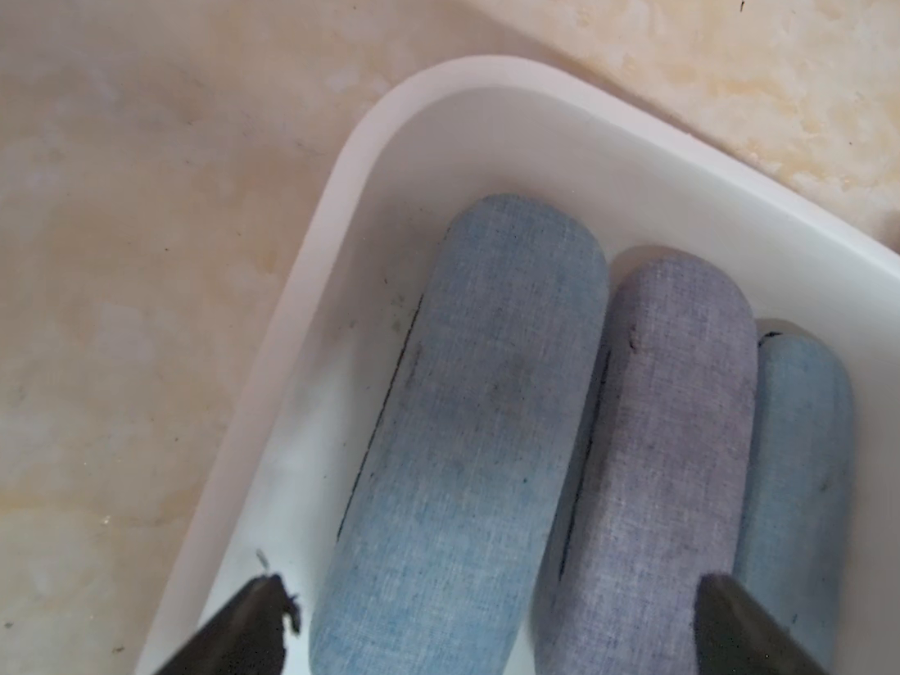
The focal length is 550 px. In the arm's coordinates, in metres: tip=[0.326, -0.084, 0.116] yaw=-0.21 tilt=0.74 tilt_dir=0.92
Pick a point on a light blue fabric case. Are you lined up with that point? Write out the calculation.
Light blue fabric case: pixel (415, 622)
Going straight down, the gripper lands at: (400, 529)
Error right in the picture: about 0.005 m
Error up in the picture: about -0.023 m
Picture right, in the arm's axes = (cos(yaw), sin(yaw)) = (cos(-0.21), sin(-0.21)) = (0.978, -0.208)
Picture up, in the arm's axes = (-sin(yaw), cos(yaw)) = (0.208, 0.978)
Move = error right * picture right + error up * picture up = 0.005 * (0.978, -0.208) + (-0.023) * (0.208, 0.978) = (0.000, -0.024) m
New position = tip + move = (0.326, -0.084) + (0.000, -0.024) = (0.326, -0.108) m
Distance to move = sqrt(0.000^2 + (-0.024)^2) = 0.024 m
Lined up (within 0.02 m)? 0.024 >= 0.02, so no
